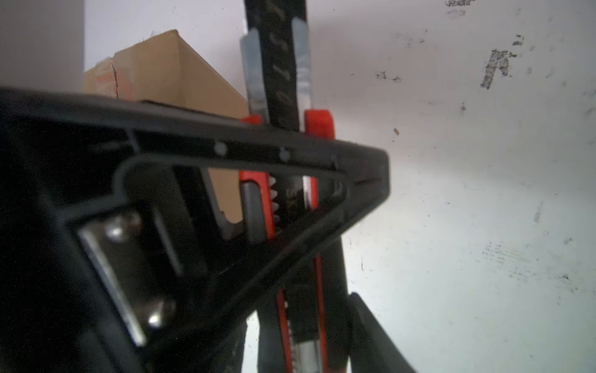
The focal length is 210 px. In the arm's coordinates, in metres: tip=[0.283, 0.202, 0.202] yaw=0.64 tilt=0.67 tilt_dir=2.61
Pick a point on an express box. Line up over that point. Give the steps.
Express box: pixel (168, 70)
Where the gripper would land: (337, 244)
Gap right in the picture ≈ -0.112 m
Gap up in the picture ≈ 0.144 m
Picture right, in the arm's axes = (cos(yaw), sin(yaw)) = (cos(0.64), sin(0.64)) = (0.802, 0.597)
Picture up, in the arm's axes = (-sin(yaw), cos(yaw)) = (-0.597, 0.802)
Move = gap right * picture right + gap up * picture up = -0.112 * (0.802, 0.597) + 0.144 * (-0.597, 0.802) = (-0.176, 0.049) m
New position = tip + move = (0.283, 0.202) + (-0.176, 0.049) = (0.107, 0.251) m
Length of the move = sqrt((-0.176)^2 + 0.049^2) = 0.183 m
Lined up to begin with (within 0.02 m)? 0.183 >= 0.02, so no
